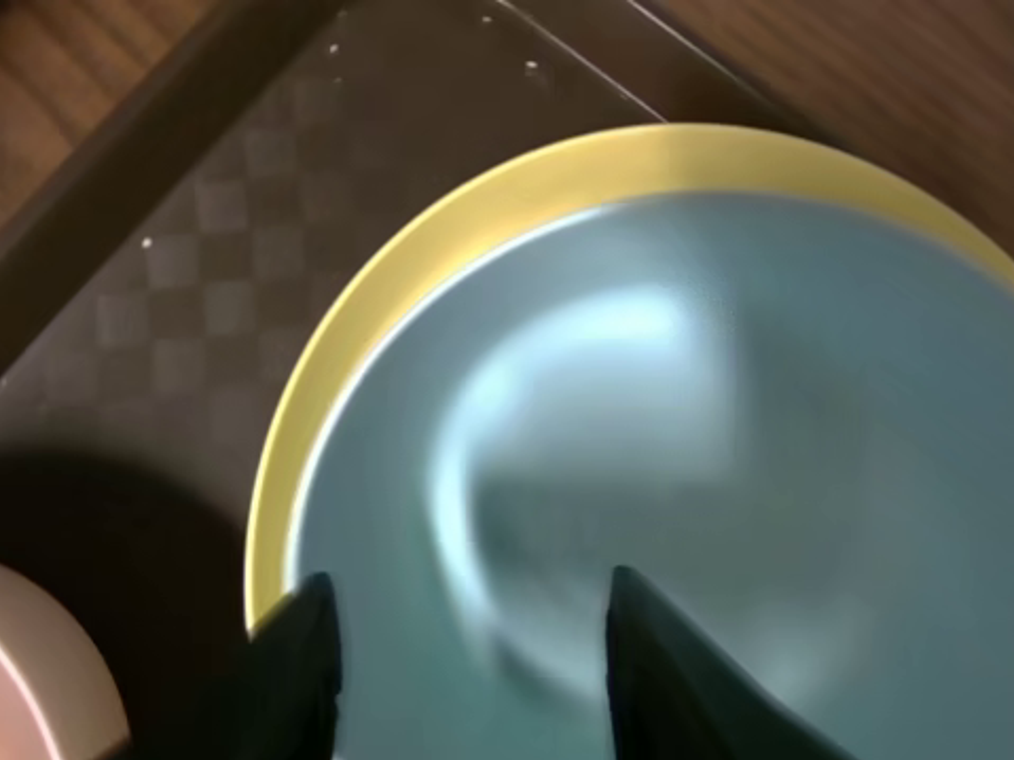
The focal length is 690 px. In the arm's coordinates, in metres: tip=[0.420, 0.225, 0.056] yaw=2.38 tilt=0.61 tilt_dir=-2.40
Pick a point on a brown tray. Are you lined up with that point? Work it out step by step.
Brown tray: pixel (45, 441)
Where the gripper would land if it went straight down: (447, 583)
Gap right in the image ≈ -0.093 m
Gap up in the image ≈ 0.030 m
Image right, in the arm's axes = (cos(yaw), sin(yaw)) = (cos(2.38), sin(2.38)) = (-0.724, 0.690)
Image up, in the arm's axes = (-sin(yaw), cos(yaw)) = (-0.690, -0.724)
Move = gap right · image right + gap up · image up = -0.093 · (-0.724, 0.690) + 0.030 · (-0.690, -0.724) = (0.047, -0.086) m
Goal = tip + move = (0.420, 0.225) + (0.047, -0.086) = (0.467, 0.139) m
Distance to move = √(0.047² + (-0.086)²) = 0.098 m
Lined up (within 0.02 m)? 0.098 ≥ 0.02, so no
